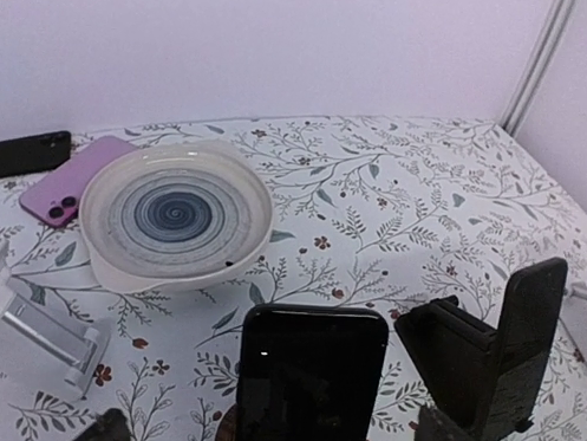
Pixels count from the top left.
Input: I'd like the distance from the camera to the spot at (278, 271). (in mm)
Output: 361
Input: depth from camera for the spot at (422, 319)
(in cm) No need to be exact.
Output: 33
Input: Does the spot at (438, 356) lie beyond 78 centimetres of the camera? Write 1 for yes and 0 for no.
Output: 0
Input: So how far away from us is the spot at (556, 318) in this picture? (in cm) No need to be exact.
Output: 25
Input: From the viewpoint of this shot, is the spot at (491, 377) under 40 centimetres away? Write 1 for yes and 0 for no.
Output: 1
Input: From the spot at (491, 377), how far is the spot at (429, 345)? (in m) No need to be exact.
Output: 0.09
